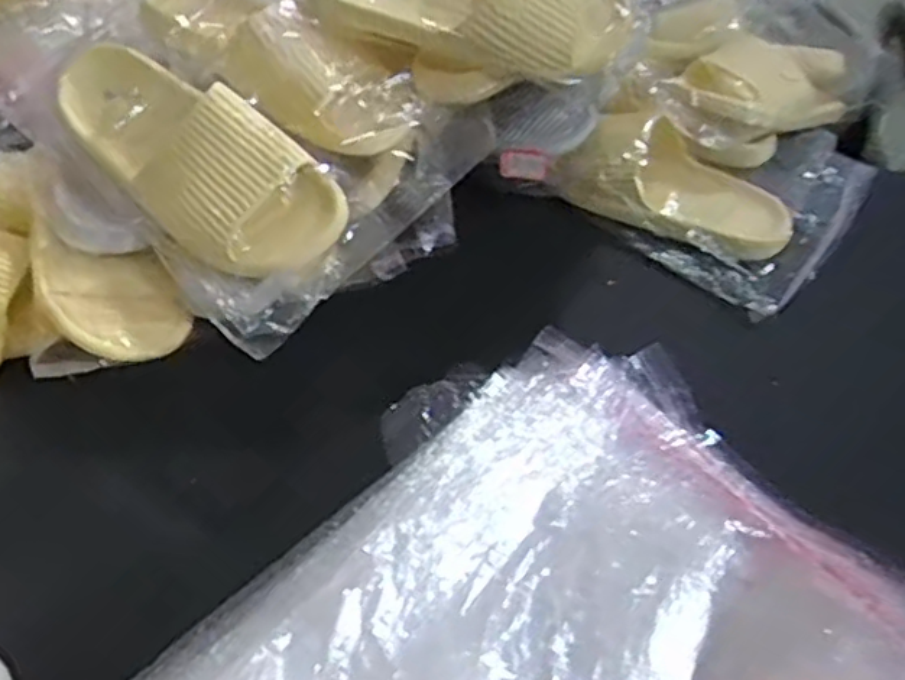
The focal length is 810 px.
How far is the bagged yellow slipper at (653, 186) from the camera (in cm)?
73.0
